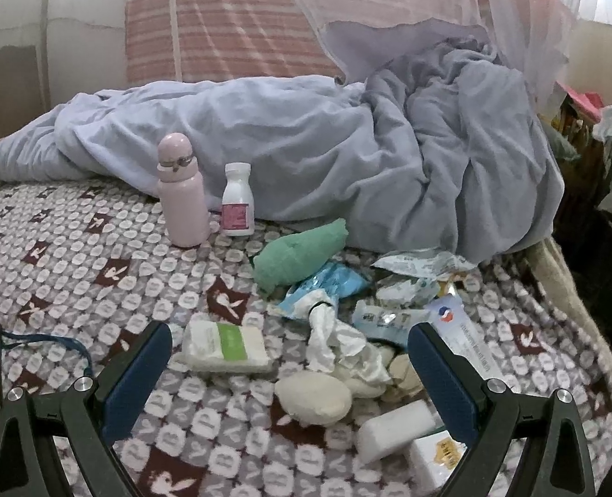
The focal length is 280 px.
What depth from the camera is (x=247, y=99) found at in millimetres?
421

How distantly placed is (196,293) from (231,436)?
0.600ft

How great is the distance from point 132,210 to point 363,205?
1.360ft

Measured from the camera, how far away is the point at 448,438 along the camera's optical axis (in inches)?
6.33

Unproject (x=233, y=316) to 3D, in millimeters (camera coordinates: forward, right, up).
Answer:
(302, -80, -76)

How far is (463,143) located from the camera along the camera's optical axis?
0.337 metres

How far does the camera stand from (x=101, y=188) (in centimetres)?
52.3

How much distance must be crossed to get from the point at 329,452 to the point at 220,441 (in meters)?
0.090

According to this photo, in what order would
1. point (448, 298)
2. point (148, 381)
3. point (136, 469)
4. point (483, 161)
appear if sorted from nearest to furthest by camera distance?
point (148, 381) → point (136, 469) → point (448, 298) → point (483, 161)

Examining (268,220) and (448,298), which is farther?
(268,220)

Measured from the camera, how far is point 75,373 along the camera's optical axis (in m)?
0.198

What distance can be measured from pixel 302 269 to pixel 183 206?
0.185 meters

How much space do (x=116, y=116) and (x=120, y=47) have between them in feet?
3.518

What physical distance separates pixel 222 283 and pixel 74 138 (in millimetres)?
566

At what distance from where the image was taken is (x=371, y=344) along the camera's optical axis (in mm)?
244

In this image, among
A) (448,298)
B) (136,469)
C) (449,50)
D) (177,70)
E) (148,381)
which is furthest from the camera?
(177,70)

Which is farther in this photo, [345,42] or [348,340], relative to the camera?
[345,42]

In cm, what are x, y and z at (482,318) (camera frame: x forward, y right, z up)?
(30.3, 22.5, -8.8)

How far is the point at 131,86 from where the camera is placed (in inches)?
44.88

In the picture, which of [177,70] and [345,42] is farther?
[177,70]

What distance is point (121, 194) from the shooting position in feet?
1.665

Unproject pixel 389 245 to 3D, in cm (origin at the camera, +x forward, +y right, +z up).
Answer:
(37.4, 11.4, 0.3)

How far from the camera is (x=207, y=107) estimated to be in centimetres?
44.0
